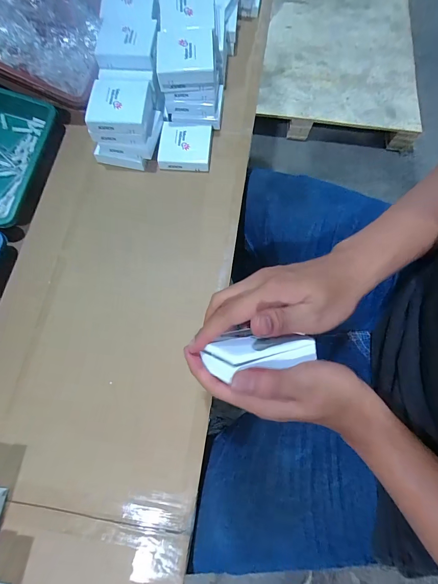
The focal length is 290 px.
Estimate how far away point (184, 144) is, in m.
0.48
